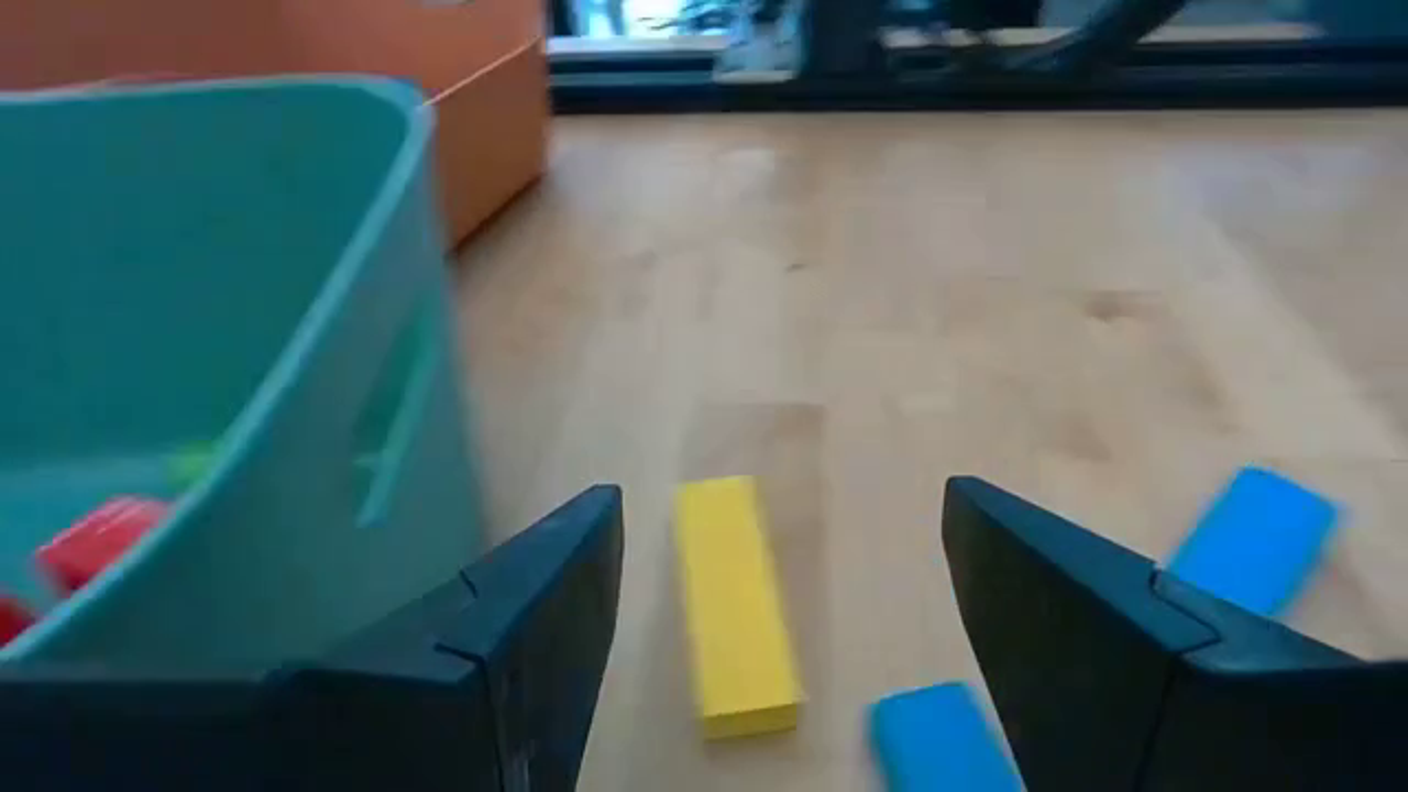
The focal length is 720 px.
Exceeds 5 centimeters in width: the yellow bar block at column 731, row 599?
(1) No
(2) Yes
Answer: 1
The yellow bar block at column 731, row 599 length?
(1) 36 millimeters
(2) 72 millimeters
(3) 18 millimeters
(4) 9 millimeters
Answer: 2
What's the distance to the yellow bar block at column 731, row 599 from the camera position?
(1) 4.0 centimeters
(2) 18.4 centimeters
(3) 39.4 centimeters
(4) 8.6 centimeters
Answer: 2
